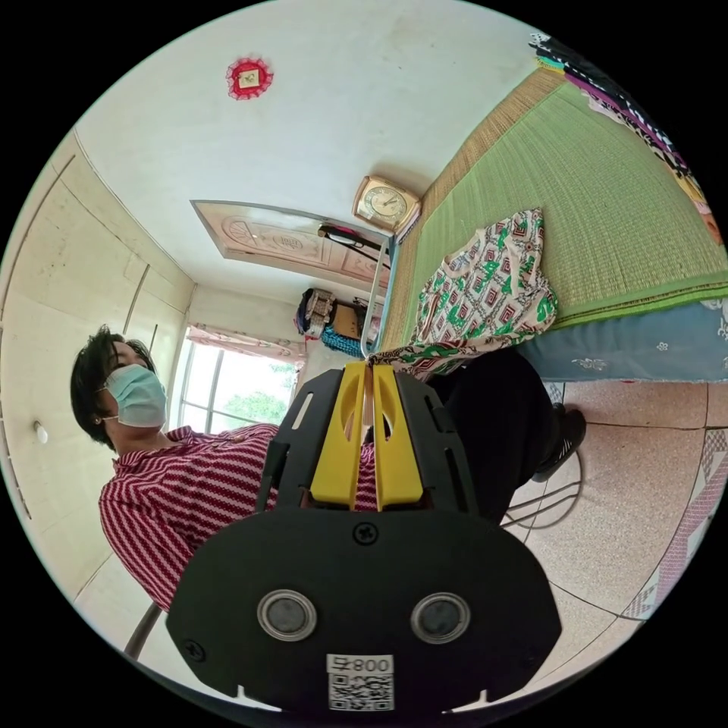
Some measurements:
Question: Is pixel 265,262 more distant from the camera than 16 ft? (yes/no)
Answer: no

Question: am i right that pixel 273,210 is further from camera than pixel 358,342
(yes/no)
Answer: no

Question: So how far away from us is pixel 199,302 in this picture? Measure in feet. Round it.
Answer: 10

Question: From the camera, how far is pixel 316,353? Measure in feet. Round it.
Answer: 12

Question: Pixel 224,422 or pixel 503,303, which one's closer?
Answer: pixel 503,303

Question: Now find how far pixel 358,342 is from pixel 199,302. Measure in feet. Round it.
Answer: 10

